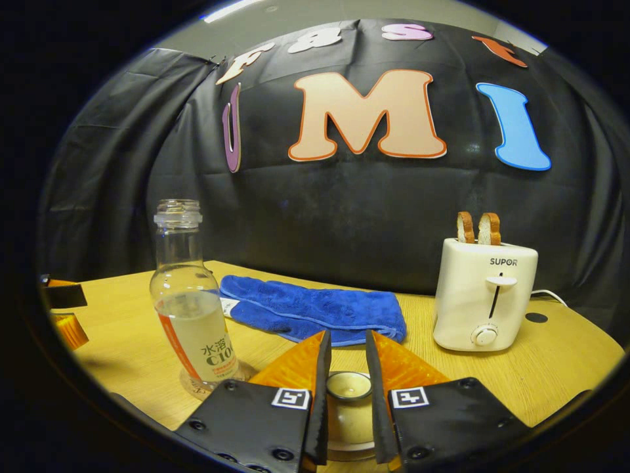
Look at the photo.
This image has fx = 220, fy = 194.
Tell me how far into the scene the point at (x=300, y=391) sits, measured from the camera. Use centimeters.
It's roughly 6.3 cm from the lens.
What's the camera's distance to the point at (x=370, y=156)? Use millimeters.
About 441 mm.
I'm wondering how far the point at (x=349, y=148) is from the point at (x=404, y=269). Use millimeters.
Looks like 355 mm.
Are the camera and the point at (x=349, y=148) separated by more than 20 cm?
yes
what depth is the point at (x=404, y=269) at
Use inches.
About 18.0 in.
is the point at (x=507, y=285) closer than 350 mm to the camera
yes
